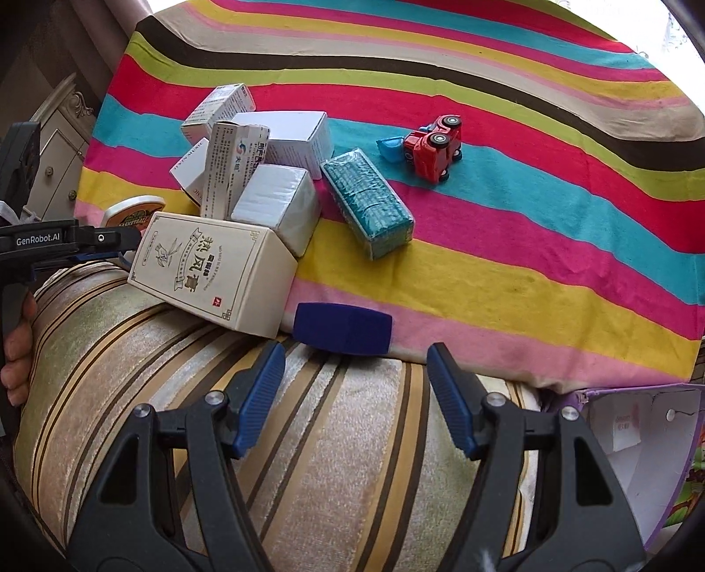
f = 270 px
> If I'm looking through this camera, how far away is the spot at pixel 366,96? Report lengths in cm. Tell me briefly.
Maybe 23.3 cm.
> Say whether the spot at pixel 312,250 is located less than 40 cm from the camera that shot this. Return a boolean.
true
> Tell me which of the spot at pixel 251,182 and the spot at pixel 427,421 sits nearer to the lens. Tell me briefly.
The spot at pixel 427,421 is the nearer one.
